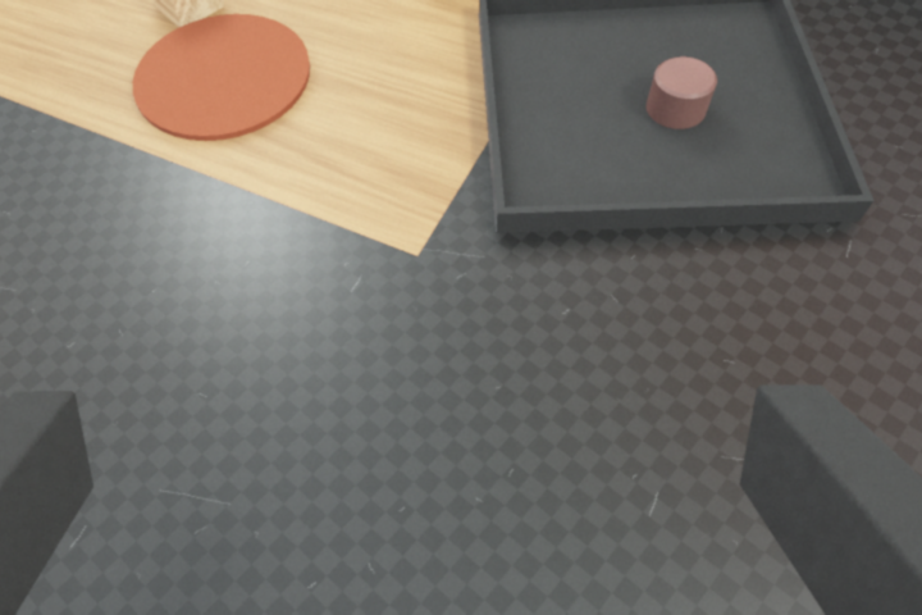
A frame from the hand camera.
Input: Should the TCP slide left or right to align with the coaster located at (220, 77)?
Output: left
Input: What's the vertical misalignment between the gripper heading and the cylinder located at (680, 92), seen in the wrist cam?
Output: up: 0.015 m
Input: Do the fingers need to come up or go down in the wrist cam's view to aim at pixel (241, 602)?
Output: down
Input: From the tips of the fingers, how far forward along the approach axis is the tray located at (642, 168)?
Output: approximately 0.274 m
